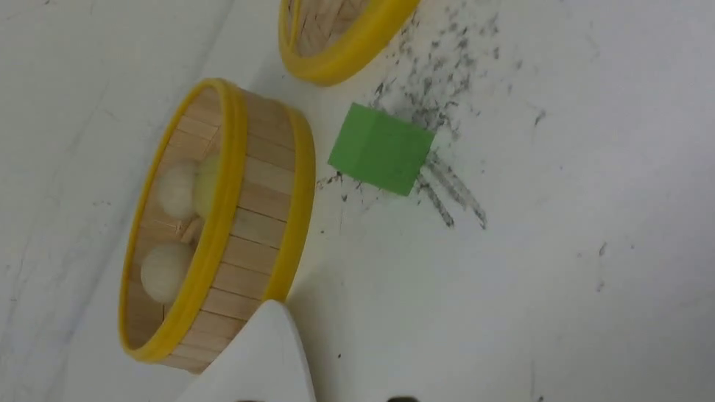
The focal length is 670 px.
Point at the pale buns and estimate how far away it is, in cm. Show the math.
Position in the image: (165, 270)
Edges: (152, 299), (174, 241)
Apparent span = √((174 - 152)² + (299 - 241)²) = 62 px
Physical span ≈ 5.1 cm
Depth = focal length × physical span / apparent span = 670 × 5.1 / 62 = 55.1 cm
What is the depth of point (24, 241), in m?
0.979
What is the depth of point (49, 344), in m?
1.142
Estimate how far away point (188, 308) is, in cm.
42.4
